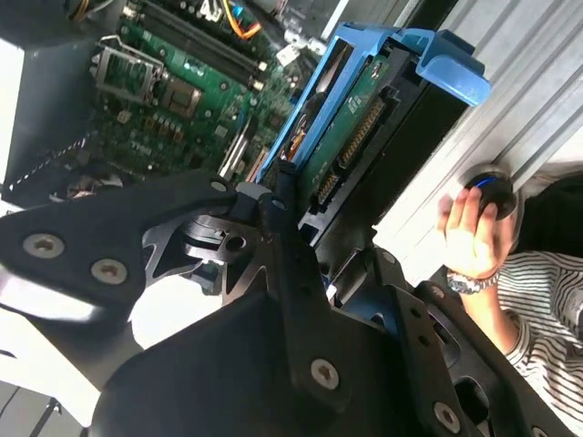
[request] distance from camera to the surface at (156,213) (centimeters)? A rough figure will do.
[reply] 9 centimeters.
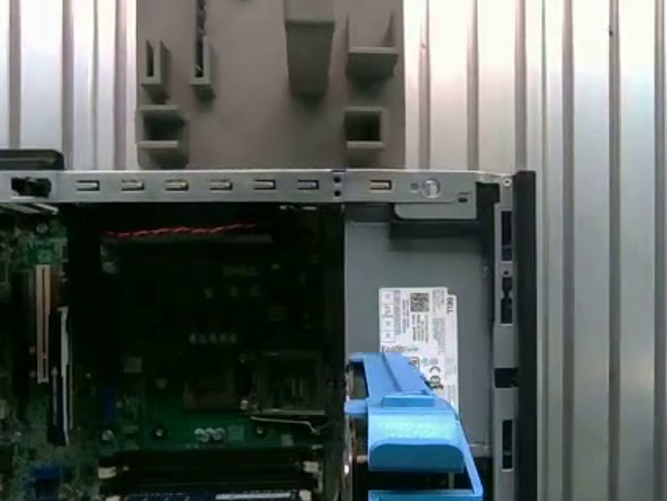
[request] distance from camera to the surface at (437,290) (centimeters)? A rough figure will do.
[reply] 34 centimeters.
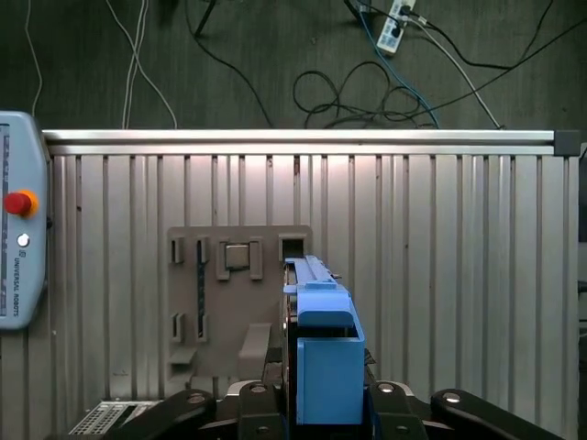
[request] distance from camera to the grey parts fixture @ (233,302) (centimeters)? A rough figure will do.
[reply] 52 centimeters.
